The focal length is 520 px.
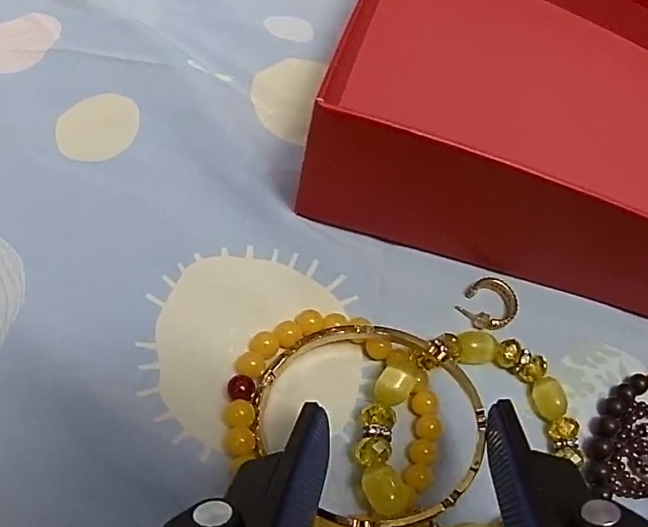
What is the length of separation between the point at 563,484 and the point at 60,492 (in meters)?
0.12

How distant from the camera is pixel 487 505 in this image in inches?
5.11

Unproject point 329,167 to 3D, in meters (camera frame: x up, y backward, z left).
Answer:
(0.027, -0.148, -0.001)

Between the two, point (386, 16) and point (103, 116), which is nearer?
point (103, 116)

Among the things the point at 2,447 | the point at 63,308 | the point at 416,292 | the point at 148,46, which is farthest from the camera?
the point at 148,46

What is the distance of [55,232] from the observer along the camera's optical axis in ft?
0.50

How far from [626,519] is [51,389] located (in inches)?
5.45

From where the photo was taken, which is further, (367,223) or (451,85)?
(451,85)

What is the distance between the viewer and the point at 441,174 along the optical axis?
139 mm

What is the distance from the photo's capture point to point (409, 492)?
0.13m

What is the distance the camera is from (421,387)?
145 millimetres

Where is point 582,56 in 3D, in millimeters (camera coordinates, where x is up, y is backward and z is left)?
(126, -267, -150)

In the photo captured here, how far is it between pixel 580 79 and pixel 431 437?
0.723 ft

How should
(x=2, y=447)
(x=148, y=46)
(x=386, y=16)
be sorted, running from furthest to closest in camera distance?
(x=386, y=16) > (x=148, y=46) > (x=2, y=447)

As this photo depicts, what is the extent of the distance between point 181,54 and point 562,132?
6.91 inches

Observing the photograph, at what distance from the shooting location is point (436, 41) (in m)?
0.24

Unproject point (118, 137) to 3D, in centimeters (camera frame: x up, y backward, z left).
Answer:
(4.6, -17.6, 7.6)

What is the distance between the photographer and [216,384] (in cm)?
13.8

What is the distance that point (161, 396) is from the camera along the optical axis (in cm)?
13.3

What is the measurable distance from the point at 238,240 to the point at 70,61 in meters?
0.12

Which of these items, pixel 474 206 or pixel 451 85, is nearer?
pixel 474 206

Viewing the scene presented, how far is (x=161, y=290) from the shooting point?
149mm

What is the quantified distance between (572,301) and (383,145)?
9.3 cm
